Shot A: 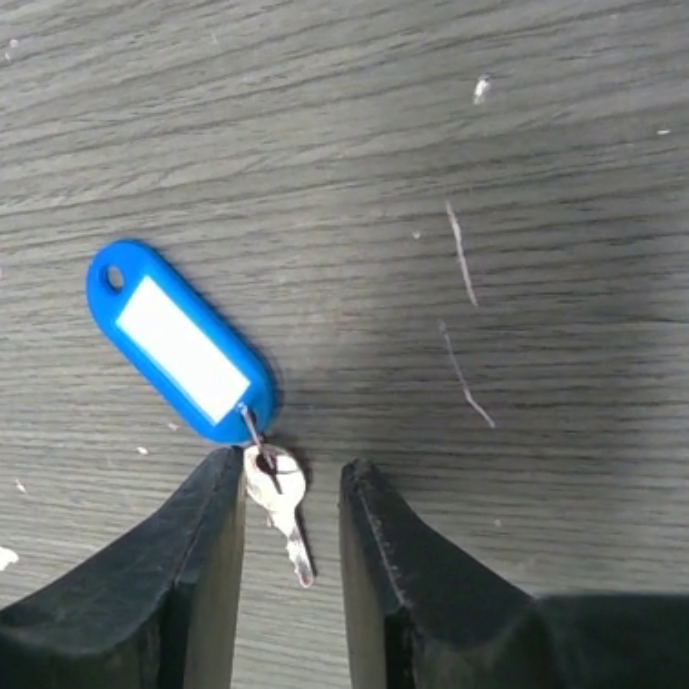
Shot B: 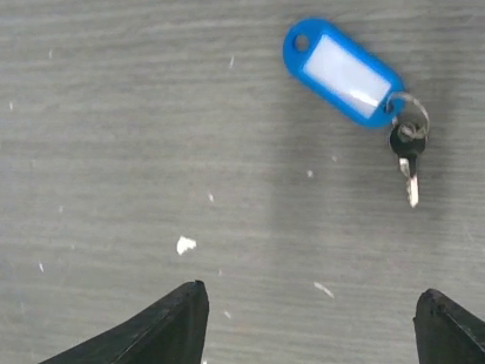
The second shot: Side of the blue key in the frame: right.
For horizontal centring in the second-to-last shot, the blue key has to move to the right.
